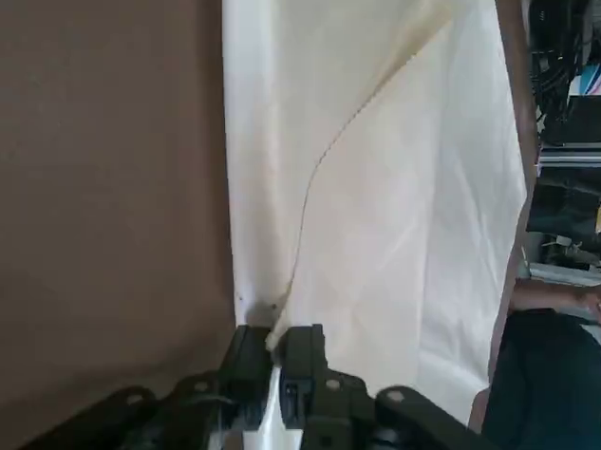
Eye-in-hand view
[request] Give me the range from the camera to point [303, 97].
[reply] 19.2 cm
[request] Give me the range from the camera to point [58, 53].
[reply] 11.0 cm
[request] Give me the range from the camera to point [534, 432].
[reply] 82.4 cm
